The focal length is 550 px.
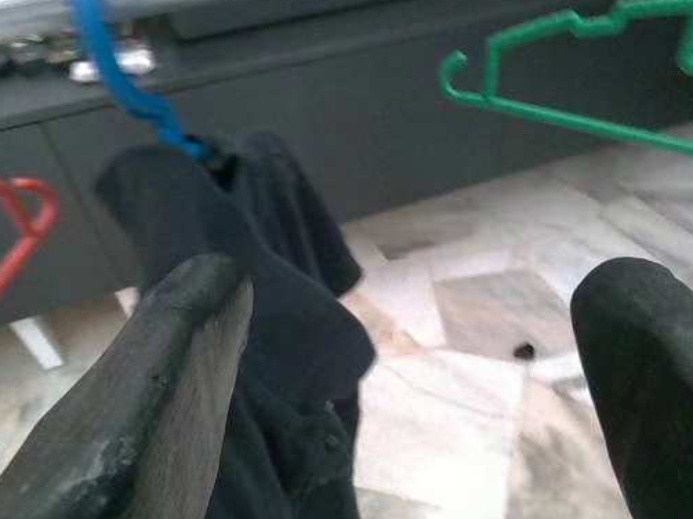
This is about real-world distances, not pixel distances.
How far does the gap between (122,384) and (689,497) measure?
68 millimetres

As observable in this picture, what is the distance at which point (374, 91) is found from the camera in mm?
866

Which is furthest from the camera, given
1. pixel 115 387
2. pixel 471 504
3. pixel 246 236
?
pixel 471 504

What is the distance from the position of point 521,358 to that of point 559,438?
0.533 ft

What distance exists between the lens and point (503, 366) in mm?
976

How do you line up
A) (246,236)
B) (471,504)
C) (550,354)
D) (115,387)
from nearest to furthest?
(115,387) < (246,236) < (471,504) < (550,354)

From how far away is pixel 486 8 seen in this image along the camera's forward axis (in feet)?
2.863

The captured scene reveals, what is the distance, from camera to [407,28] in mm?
837

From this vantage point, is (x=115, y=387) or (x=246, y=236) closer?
(x=115, y=387)

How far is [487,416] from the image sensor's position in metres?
0.908

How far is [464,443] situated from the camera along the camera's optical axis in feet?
2.872

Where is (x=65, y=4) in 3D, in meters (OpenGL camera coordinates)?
(-0.078, 0.071, -0.158)

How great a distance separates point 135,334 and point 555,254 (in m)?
1.197

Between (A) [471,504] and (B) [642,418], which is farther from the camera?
(A) [471,504]

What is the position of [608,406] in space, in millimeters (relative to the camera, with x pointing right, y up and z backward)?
(43, -24, -88)

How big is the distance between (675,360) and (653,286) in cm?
1.5

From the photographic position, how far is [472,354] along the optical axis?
1.001 m

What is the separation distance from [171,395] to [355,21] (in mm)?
896

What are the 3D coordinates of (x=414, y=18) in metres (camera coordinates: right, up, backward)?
(0.107, 0.374, -0.863)

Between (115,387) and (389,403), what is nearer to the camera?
(115,387)

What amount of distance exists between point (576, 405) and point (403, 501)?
332mm

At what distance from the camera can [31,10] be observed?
157 mm

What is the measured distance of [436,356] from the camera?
1.006 metres
